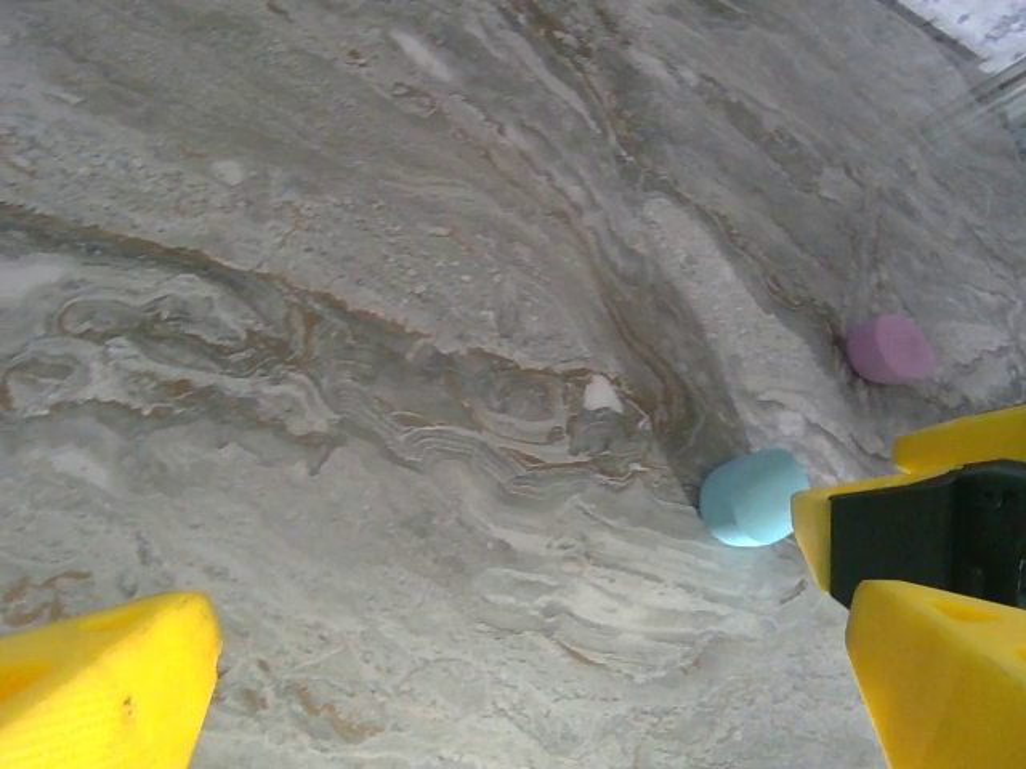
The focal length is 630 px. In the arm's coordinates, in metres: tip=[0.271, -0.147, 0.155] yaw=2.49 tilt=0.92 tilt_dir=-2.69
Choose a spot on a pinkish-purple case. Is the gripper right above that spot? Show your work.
Pinkish-purple case: at (890, 346)
Where the gripper would land: (313, 613)
Gap right in the picture ≈ 0.322 m
Gap up in the picture ≈ 0.153 m
Picture right, in the arm's axes = (cos(yaw), sin(yaw)) = (cos(2.49), sin(2.49)) = (-0.795, 0.606)
Picture up, in the arm's axes = (-sin(yaw), cos(yaw)) = (-0.606, -0.795)
Move = gap right × picture right + gap up × picture up = 0.322 × (-0.795, 0.606) + 0.153 × (-0.606, -0.795) = (-0.349, 0.073) m
Target = tip + move = (0.271, -0.147) + (-0.349, 0.073) = (-0.078, -0.074) m
Length of the move = √((-0.349)² + 0.073²) = 0.357 m
Lined up (within 0.02 m)? 0.357 ≥ 0.02, so no
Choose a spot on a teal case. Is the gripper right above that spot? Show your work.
Teal case: at (754, 499)
Where the gripper would land: (313, 613)
Gap right in the picture ≈ 0.186 m
Gap up in the picture ≈ 0.049 m
Picture right, in the arm's axes = (cos(yaw), sin(yaw)) = (cos(2.49), sin(2.49)) = (-0.795, 0.606)
Picture up, in the arm's axes = (-sin(yaw), cos(yaw)) = (-0.606, -0.795)
Move = gap right × picture right + gap up × picture up = 0.186 × (-0.795, 0.606) + 0.049 × (-0.606, -0.795) = (-0.178, 0.074) m
Target = tip + move = (0.271, -0.147) + (-0.178, 0.074) = (0.093, -0.073) m
Length of the move = √((-0.178)² + 0.074²) = 0.193 m
Lined up (within 0.02 m)? 0.193 ≥ 0.02, so no
